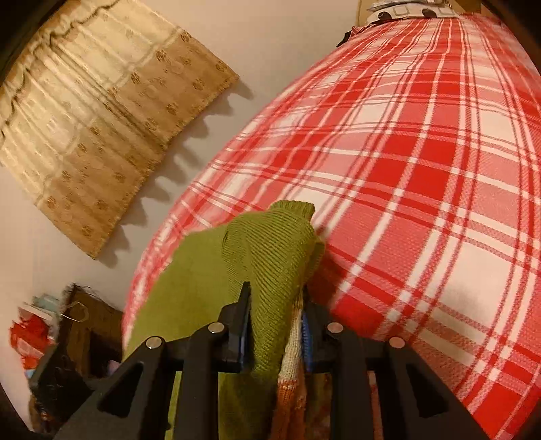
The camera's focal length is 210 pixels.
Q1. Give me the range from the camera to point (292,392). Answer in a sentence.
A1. As far as I can tell, point (292,392) is 6.6 cm from the camera.

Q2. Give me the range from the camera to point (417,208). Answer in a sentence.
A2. As far as I can tell, point (417,208) is 12.5 cm from the camera.

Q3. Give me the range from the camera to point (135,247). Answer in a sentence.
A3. As far as I can tell, point (135,247) is 119.2 cm from the camera.

